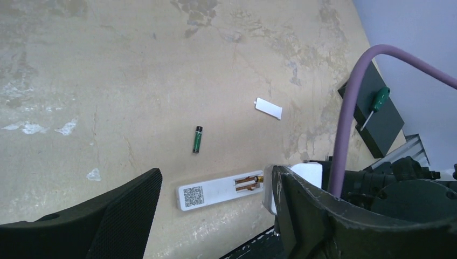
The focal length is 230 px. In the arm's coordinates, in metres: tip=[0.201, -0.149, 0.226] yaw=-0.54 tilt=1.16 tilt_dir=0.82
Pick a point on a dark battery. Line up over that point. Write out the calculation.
Dark battery: pixel (197, 140)
Spot straight below the gripper: (161, 183)
Error right in the image ≈ 0.050 m
Error up in the image ≈ 0.067 m
Image right, in the arm's axes = (cos(yaw), sin(yaw)) = (cos(-0.54), sin(-0.54)) = (0.858, -0.514)
Image up, in the arm's axes = (-sin(yaw), cos(yaw)) = (0.514, 0.858)
Move = error right × image right + error up × image up = 0.050 × (0.858, -0.514) + 0.067 × (0.514, 0.858) = (0.077, 0.032) m
Target = tip + move = (0.201, -0.149) + (0.077, 0.032) = (0.278, -0.117) m
Length of the move = √(0.077² + 0.032²) = 0.083 m
Already lined up (within 0.02 m)? 0.083 ≥ 0.02, so no
